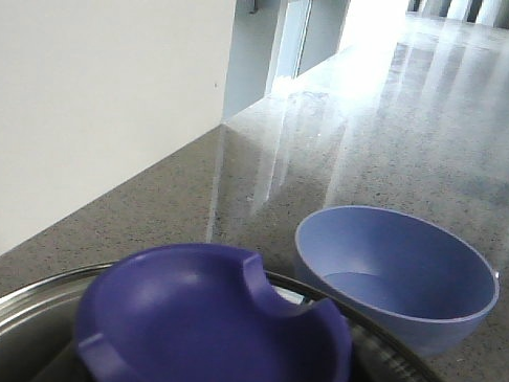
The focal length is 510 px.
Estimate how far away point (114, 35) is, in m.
0.461
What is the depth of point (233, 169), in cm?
61.5
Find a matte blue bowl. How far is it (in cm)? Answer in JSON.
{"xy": [417, 279], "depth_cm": 44.6}
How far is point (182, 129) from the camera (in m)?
0.644
